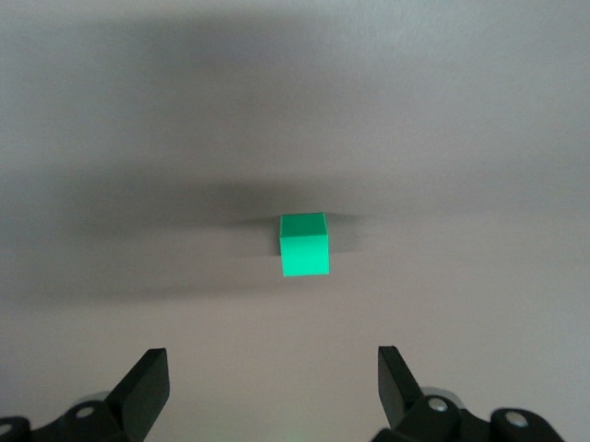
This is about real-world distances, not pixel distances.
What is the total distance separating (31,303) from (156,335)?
0.113 m

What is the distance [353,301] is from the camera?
32.1cm

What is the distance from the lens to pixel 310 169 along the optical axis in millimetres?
258

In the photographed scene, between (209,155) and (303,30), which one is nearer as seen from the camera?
(303,30)

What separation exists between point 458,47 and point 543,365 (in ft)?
1.095

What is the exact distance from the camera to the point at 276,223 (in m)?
0.281

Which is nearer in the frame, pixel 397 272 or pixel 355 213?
pixel 355 213

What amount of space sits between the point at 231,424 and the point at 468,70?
1.394 ft

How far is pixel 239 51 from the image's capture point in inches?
8.63

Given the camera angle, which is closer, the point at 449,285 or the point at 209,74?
the point at 209,74

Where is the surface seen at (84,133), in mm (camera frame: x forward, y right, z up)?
(244, -147, 61)

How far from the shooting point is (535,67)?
225 mm

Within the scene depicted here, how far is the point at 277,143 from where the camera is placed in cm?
24.8

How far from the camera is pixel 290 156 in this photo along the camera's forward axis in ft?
0.831

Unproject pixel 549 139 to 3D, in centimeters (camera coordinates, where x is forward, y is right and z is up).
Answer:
(24.8, 17.7, 5.8)

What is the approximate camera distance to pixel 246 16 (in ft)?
0.689

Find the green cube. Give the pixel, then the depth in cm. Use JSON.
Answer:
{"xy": [304, 245], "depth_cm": 24.6}

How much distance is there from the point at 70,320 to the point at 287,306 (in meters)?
0.204
